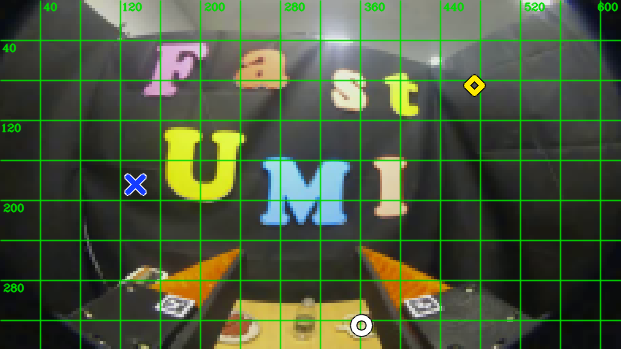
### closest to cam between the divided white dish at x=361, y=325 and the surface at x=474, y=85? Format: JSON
{"result": "divided white dish at x=361, y=325"}

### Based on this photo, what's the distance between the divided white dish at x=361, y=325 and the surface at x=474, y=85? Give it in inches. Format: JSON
{"result_in": 43.1}

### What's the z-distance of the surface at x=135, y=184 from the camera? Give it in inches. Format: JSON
{"result_in": 26.6}

